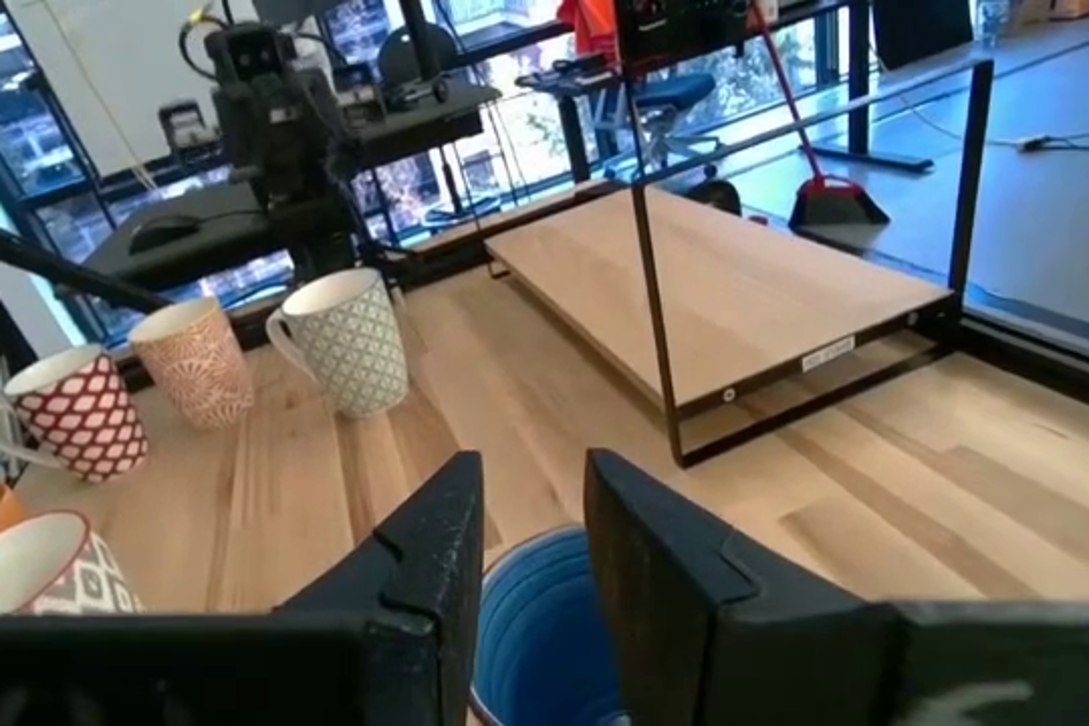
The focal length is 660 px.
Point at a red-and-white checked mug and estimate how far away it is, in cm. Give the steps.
Pixel: (69, 400)
Opposite edges: (31, 365), (89, 481)
Size in pixels = sqrt((89 - 31)^2 + (481 - 365)^2) = 130 px
Actual size ≈ 11.4 cm
Distance = focal length * actual size / size in pixels = 660 * 11.4 / 130 = 57.9 cm
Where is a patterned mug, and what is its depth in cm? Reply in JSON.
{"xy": [182, 339], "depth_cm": 56.0}
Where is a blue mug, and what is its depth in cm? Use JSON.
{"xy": [545, 684], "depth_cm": 24.9}
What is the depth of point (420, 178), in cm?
349.5
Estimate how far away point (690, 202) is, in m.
0.651
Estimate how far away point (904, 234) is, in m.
2.400
